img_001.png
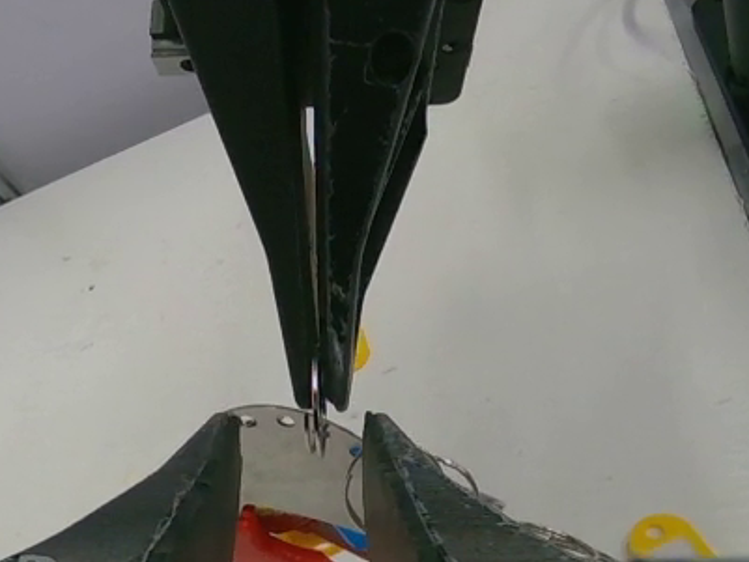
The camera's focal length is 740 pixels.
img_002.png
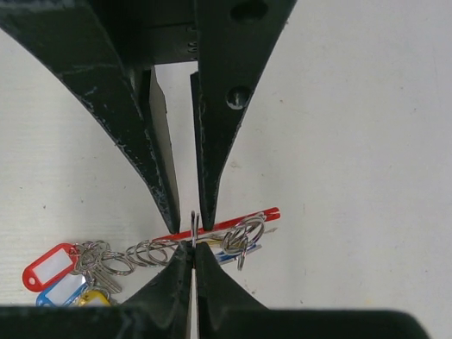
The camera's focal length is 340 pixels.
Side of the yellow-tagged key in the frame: left.
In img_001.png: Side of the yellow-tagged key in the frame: right.
